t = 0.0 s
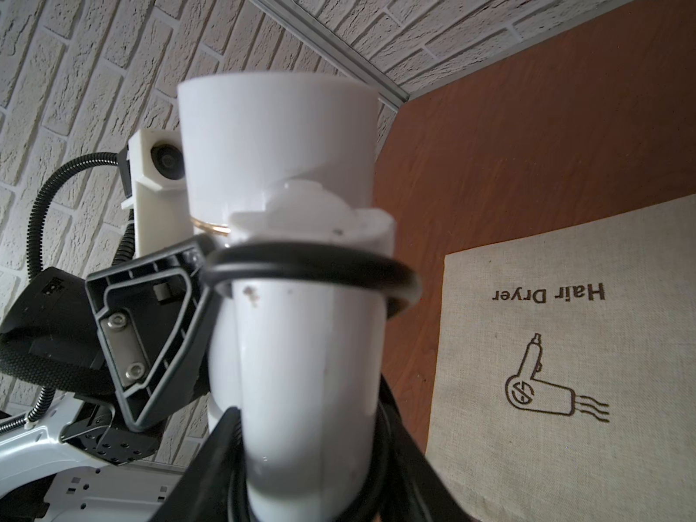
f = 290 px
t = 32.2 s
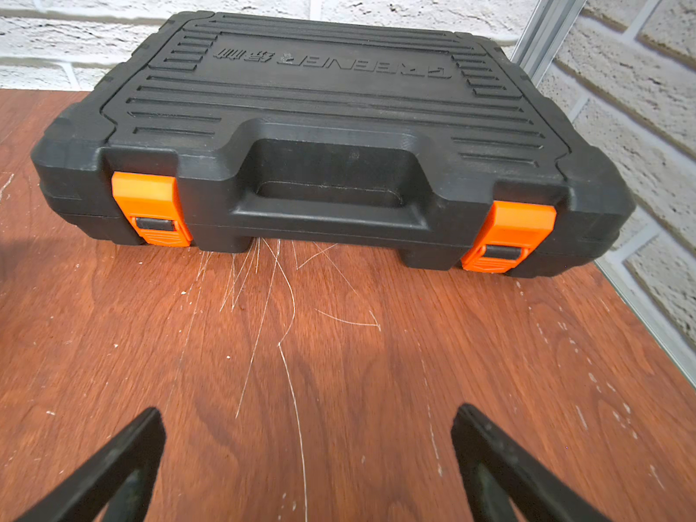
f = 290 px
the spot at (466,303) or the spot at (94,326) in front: spot at (94,326)
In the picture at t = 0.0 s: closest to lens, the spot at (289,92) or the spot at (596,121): spot at (289,92)
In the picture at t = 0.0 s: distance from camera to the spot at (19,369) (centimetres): 14.4
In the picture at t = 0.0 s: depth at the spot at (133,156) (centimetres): 16.9
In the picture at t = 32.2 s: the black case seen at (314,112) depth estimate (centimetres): 19.3
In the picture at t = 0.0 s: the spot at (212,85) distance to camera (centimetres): 6.2
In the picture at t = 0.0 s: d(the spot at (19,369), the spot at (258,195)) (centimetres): 19.6
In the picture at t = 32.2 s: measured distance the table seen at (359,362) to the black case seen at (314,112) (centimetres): 15.2
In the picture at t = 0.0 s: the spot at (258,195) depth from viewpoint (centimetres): 6.6
